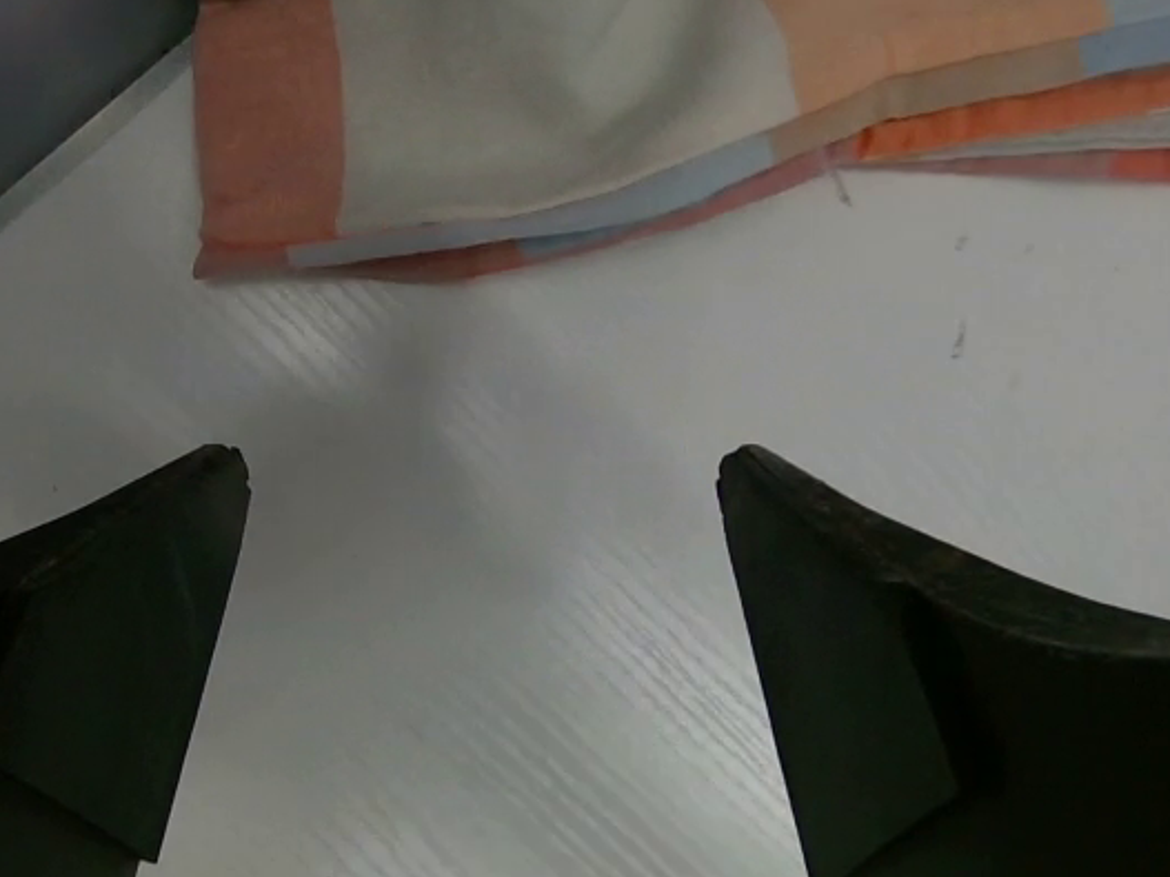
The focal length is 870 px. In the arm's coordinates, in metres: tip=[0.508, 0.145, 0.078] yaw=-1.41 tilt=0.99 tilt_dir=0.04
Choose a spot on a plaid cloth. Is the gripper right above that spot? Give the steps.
Plaid cloth: pixel (493, 45)
Where the gripper would land: (449, 458)
Error right in the picture: about 0.007 m
Error up in the picture: about 0.090 m
Picture right, in the arm's axes = (cos(yaw), sin(yaw)) = (cos(-1.41), sin(-1.41)) = (0.160, -0.987)
Picture up, in the arm's axes = (-sin(yaw), cos(yaw)) = (0.987, 0.160)
Move = error right * picture right + error up * picture up = 0.007 * (0.160, -0.987) + 0.090 * (0.987, 0.160) = (0.090, 0.007) m
Goal = tip + move = (0.508, 0.145) + (0.090, 0.007) = (0.598, 0.152) m
Distance to move = sqrt(0.090^2 + 0.007^2) = 0.090 m
Lined up (within 0.02 m)? 0.090 >= 0.02, so no
